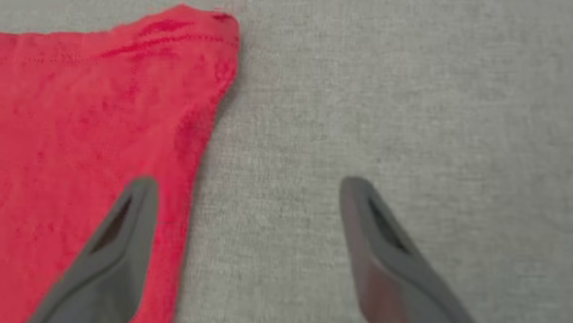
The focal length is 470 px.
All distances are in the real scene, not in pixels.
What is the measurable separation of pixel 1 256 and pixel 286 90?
13.6 centimetres

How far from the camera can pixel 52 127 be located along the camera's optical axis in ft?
0.66

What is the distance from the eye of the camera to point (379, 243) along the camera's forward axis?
0.09 metres

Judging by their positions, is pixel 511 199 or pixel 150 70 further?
pixel 150 70

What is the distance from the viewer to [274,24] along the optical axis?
221 millimetres

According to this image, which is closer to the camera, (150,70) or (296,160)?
(296,160)

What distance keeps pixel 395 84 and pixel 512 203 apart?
64 mm

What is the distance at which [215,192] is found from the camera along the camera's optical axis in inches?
7.07

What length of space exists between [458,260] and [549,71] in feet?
0.30

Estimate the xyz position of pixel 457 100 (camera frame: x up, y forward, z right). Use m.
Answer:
(0.024, 0.192, 0.068)

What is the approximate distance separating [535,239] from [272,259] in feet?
0.30

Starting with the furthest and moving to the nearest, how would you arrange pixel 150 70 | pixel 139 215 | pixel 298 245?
pixel 150 70
pixel 298 245
pixel 139 215

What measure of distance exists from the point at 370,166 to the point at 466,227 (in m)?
0.04

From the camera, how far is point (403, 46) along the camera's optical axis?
0.21 metres

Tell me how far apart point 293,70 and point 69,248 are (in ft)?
0.39

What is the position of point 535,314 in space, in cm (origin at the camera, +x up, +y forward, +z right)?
(-4.9, 15.4, 7.9)

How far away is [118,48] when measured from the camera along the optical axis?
0.21m

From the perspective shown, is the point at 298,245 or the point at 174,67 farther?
the point at 174,67

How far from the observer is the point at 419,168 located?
17.8cm

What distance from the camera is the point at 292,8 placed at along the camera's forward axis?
22.5 cm

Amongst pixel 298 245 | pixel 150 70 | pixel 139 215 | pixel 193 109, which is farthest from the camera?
pixel 150 70

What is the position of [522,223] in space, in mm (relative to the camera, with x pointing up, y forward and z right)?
(-21, 167, 81)

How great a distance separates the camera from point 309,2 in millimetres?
227
